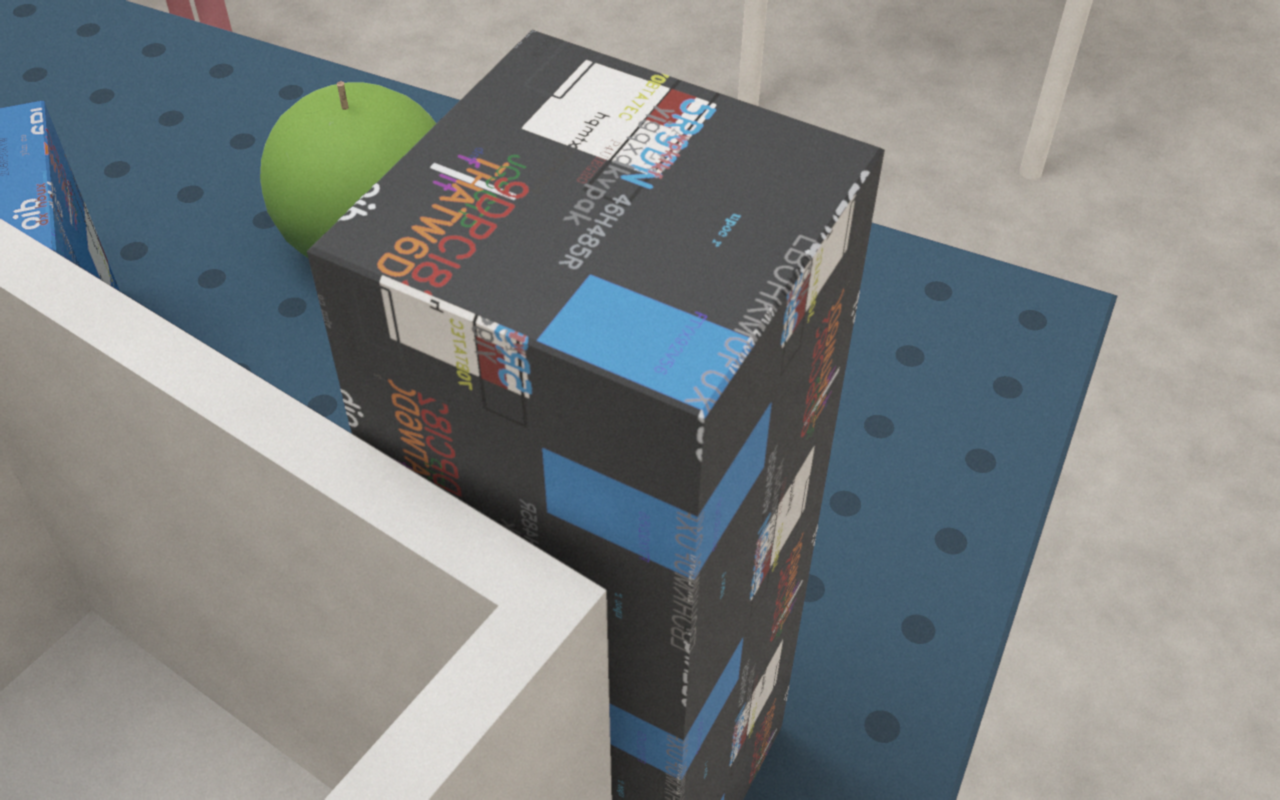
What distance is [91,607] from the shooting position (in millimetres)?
420

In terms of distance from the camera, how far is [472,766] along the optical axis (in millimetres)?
218

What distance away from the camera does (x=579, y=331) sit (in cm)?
20.9

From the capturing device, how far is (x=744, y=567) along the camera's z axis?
10.47 inches

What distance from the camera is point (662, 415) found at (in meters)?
0.204

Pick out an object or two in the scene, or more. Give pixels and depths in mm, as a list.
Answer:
- box (622, 368): 205 mm

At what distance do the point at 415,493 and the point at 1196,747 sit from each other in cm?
120.5

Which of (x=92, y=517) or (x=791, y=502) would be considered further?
(x=92, y=517)

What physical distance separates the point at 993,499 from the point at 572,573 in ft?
0.834

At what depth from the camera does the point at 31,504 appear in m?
0.380

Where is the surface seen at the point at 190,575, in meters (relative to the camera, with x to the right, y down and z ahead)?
(-0.107, 0.042, 0.331)

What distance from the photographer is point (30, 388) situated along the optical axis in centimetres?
31.1

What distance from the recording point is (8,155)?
0.430 meters

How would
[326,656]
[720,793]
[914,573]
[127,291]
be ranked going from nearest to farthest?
[326,656] < [720,793] < [914,573] < [127,291]

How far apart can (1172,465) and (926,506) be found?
3.723 ft

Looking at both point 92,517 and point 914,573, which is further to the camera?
point 914,573

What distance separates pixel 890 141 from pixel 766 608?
159.8 cm

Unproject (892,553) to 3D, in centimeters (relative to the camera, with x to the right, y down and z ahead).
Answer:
(8.0, 4.9, 44.1)
